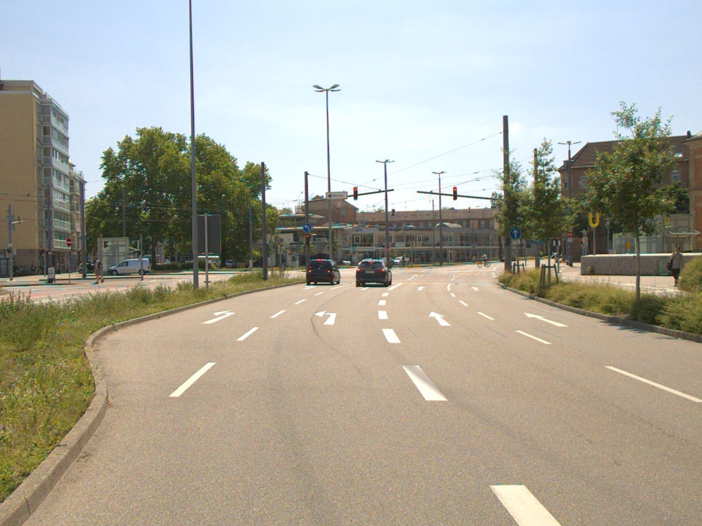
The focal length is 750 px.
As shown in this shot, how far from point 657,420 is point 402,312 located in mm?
15391

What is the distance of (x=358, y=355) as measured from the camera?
12.6 m

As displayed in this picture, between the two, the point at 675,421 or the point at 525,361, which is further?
the point at 525,361

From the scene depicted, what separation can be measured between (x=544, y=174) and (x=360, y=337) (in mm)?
19277

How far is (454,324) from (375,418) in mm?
11383

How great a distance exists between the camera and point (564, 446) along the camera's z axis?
6414 mm

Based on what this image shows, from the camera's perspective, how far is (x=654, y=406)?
8.20 meters

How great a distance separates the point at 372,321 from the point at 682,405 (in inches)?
452

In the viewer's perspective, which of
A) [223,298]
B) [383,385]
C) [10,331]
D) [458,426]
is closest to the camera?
[458,426]

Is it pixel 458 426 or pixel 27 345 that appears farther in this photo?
pixel 27 345

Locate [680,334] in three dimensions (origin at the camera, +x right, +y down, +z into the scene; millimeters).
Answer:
(6903, 1441, 15802)

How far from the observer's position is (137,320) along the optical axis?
17985 millimetres

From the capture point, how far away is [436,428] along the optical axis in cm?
703

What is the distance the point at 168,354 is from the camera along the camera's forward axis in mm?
12358

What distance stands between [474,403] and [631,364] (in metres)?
4.59

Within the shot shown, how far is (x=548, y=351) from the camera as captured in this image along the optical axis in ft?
43.3

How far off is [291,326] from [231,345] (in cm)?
403

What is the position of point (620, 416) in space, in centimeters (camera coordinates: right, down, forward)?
(275, 149, 767)

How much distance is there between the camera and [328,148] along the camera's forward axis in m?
59.2

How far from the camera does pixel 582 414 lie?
7.63m

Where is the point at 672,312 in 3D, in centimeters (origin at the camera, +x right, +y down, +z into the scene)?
(704, 104, 1653)

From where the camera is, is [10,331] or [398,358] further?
[10,331]

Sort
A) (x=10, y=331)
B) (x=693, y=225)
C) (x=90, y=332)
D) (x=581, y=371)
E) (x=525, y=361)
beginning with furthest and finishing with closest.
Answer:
(x=693, y=225)
(x=90, y=332)
(x=10, y=331)
(x=525, y=361)
(x=581, y=371)
